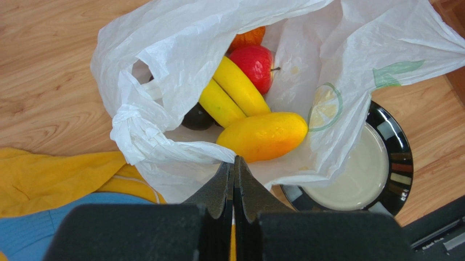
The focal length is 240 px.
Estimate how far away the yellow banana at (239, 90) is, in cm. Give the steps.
Physical size ≈ 3.4 cm
Opposite edges: (231, 98), (250, 81)
Size in pixels = √((250 - 231)² + (98 - 81)²) = 25 px
Depth = focal length · physical size / size in pixels = 240 · 3.4 / 25 = 32.6 cm
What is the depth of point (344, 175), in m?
0.38
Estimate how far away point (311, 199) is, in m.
0.36
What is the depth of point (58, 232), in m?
0.03
